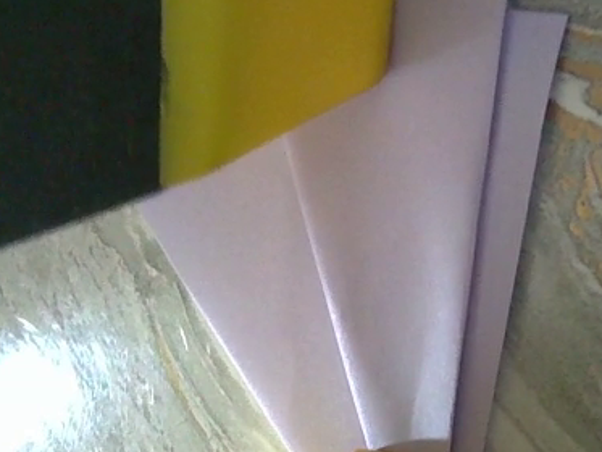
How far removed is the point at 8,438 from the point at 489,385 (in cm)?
14.5

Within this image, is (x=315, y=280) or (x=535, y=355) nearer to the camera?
(x=535, y=355)

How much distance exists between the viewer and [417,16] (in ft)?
0.26

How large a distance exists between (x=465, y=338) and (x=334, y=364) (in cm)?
2.3

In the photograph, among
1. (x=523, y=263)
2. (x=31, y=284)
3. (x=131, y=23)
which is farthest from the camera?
(x=31, y=284)

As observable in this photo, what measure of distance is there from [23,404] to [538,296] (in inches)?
5.53

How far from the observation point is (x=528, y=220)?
2.84 inches

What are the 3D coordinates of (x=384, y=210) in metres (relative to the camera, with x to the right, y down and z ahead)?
(0.011, -0.002, 0.084)

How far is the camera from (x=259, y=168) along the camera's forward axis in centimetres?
9.9

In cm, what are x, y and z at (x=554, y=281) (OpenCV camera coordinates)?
(3.0, 0.6, 7.1)

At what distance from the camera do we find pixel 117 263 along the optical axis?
12.8 centimetres

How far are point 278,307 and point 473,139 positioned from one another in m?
0.04

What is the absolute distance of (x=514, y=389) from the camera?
76 mm

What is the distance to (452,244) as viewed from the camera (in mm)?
78

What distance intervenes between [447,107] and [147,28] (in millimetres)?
40

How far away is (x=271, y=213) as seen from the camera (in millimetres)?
99

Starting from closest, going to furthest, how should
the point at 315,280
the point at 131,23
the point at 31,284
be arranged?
the point at 131,23 < the point at 315,280 < the point at 31,284

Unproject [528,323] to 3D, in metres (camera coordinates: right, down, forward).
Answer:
(0.027, 0.012, 0.074)

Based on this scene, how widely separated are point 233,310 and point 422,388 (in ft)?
0.12

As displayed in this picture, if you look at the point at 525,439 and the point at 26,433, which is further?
the point at 26,433

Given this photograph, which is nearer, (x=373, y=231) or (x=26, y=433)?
(x=373, y=231)

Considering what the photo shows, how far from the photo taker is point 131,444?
134 mm

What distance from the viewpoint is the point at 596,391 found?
6.9 cm
